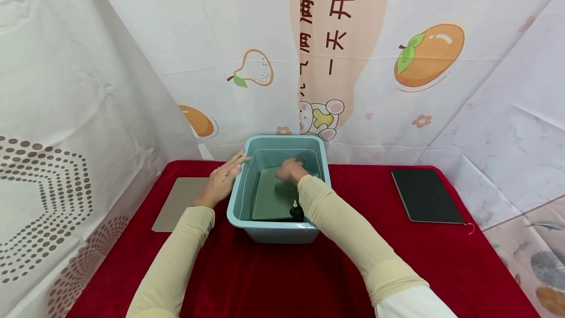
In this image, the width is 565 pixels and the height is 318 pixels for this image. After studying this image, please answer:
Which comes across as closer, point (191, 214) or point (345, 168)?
point (191, 214)

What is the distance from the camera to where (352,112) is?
578 millimetres

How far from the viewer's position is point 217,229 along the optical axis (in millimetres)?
587

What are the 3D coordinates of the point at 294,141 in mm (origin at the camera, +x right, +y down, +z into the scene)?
(28, -61, 614)

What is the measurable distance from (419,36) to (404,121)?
239 mm

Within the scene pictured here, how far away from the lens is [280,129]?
0.62 m

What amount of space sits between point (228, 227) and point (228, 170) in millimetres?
200

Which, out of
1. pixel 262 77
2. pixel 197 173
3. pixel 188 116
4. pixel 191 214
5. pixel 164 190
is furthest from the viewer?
pixel 197 173

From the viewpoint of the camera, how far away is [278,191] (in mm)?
619

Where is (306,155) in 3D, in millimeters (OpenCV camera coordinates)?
(69, -14, 659)

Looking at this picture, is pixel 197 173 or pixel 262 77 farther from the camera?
pixel 197 173

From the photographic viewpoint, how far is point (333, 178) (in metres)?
0.72

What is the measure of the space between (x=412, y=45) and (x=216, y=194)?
1.915ft

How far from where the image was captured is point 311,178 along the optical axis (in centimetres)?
42.3

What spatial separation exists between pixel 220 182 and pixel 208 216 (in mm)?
93

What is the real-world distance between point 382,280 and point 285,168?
0.992ft

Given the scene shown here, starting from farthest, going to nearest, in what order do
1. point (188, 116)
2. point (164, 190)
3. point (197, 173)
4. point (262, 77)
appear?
point (197, 173) > point (164, 190) > point (188, 116) > point (262, 77)

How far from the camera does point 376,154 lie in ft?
2.33

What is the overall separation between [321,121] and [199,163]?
499mm

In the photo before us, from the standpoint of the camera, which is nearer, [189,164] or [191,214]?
[191,214]

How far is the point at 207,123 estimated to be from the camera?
62.6cm

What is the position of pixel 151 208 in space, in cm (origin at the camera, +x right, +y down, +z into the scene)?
(-40.5, 16.6, 62.1)

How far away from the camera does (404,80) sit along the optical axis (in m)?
0.51
